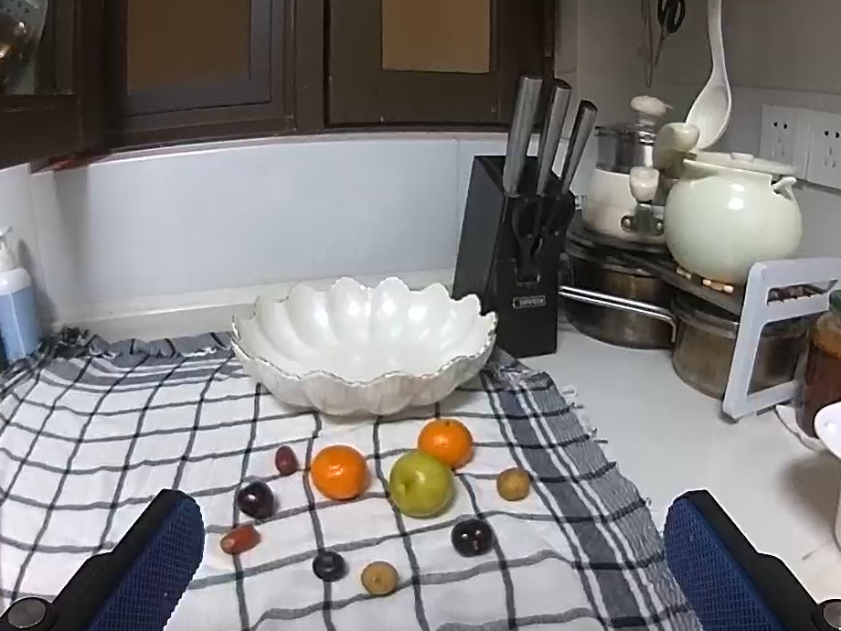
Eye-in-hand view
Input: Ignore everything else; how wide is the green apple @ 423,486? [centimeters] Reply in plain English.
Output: The estimated width of the green apple @ 423,486 is 4.8 centimeters.
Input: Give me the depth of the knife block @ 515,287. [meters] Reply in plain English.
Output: In camera coordinates, the knife block @ 515,287 has a depth of 0.647 meters.
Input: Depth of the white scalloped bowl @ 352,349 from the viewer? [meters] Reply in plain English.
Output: The white scalloped bowl @ 352,349 lies at roughly 0.668 meters from the camera.
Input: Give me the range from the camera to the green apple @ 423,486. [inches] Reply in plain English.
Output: Along the camera's viewing axis, the green apple @ 423,486 is 15.3 inches out.
